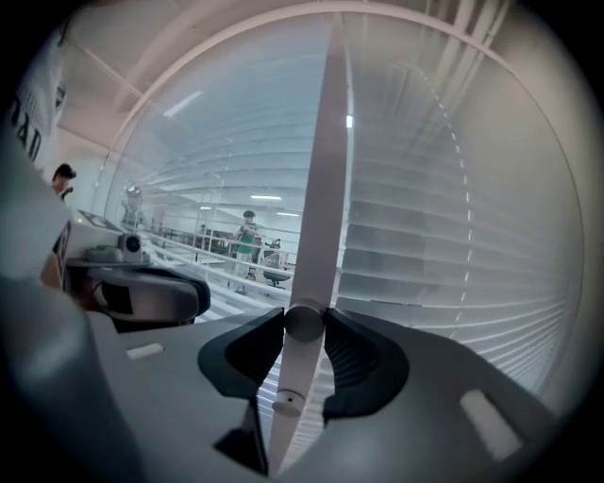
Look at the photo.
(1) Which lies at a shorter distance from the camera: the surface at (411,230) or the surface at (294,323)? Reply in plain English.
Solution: The surface at (294,323) is closer to the camera.
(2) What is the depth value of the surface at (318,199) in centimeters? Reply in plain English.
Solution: 11.8 centimetres or so.
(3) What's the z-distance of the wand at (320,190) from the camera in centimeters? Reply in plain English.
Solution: Looks like 11.8 centimetres.
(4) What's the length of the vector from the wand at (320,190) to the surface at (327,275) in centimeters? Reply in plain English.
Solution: My estimate is 7.2 centimetres.
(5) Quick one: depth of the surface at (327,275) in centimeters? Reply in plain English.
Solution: The camera is 11.1 centimetres from the surface at (327,275).
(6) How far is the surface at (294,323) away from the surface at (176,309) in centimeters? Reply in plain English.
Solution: My estimate is 8.0 centimetres.
